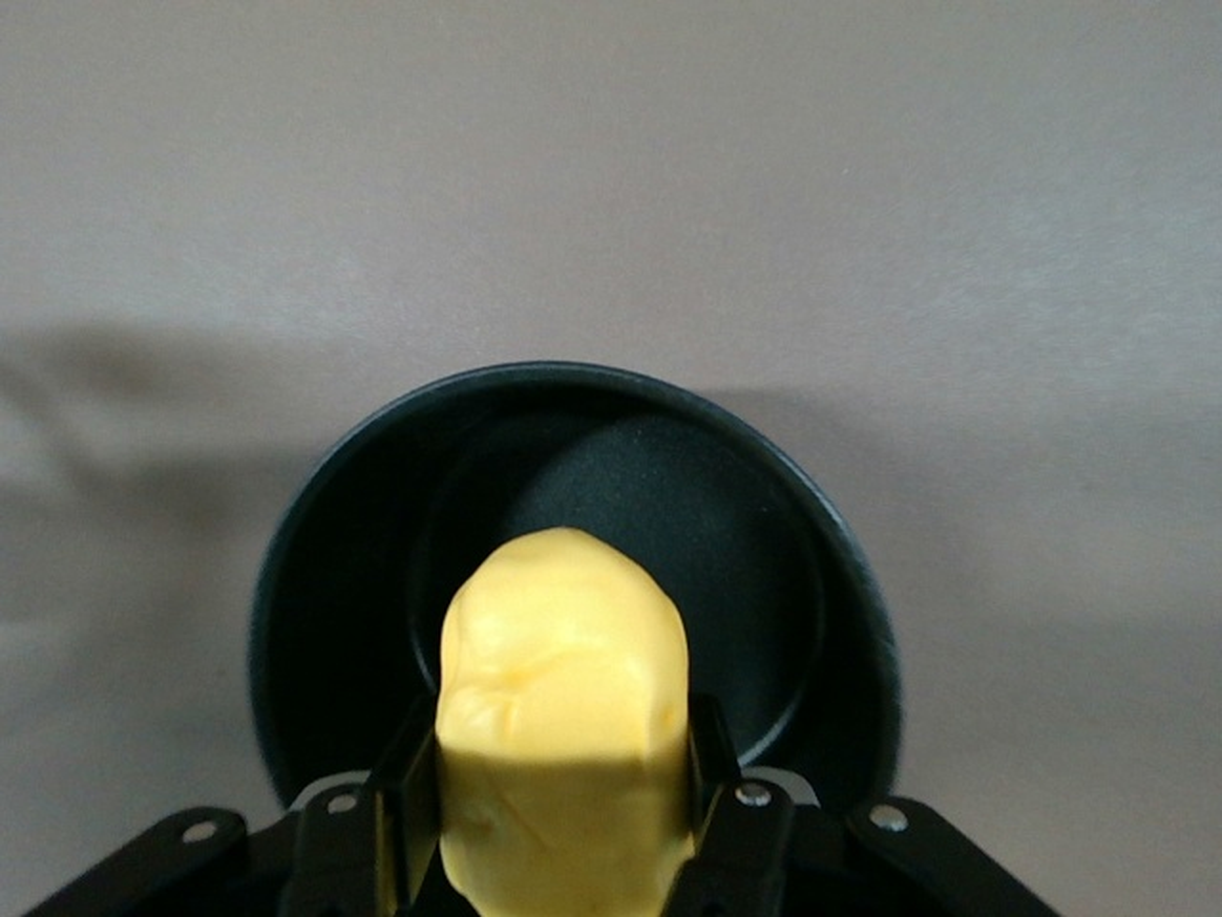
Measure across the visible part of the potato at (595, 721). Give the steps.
Actual size ~ 4.7 cm
Edge pixels: (434, 729), (687, 718)
Apparent size = sqrt((687 - 434)**2 + (729 - 718)**2) = 253 px
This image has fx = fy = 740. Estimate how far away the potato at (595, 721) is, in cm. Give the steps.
Depth = focal length * actual size / apparent size = 740 * 4.7 / 253 = 13.7 cm
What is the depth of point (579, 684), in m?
0.133
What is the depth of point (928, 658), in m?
0.252
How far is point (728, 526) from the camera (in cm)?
23.9
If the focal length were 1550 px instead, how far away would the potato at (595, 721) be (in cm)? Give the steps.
Depth = focal length * actual size / apparent size = 1550 * 4.7 / 253 = 28.8 cm
